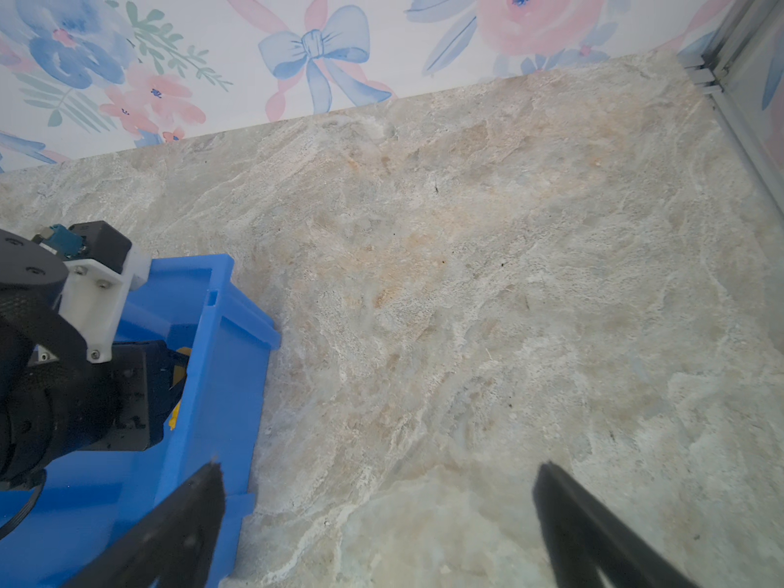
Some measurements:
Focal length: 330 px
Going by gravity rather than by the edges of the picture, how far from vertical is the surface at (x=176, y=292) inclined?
4°
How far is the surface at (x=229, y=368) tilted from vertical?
4°
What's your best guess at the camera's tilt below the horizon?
65°
